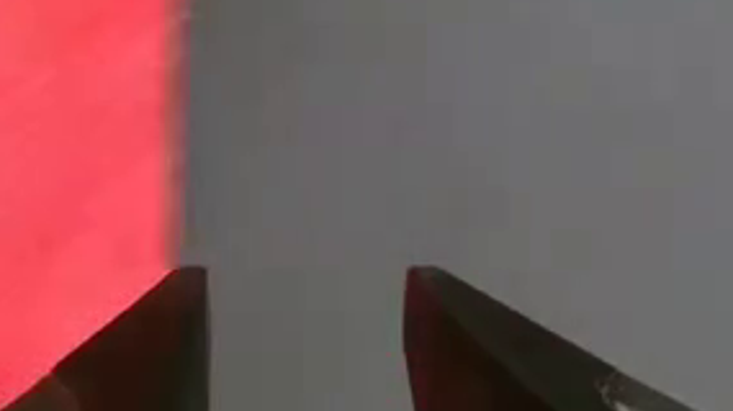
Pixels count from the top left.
Estimate the distance that separates the point at column 322, row 201 and the point at column 348, row 366. Answer in centimetres.
Answer:
3.7 centimeters
From where this photo was taken, how far away is the point at column 705, row 229, in centimetres?
Answer:
21.1 centimeters
Judging from the image, how far is the point at column 47, row 39 from the point at column 705, row 229, in centimetres?
Answer:
15.8 centimeters
What depth does the camera see the point at column 659, row 222 at, in centimetres?
Answer:
20.9 centimeters
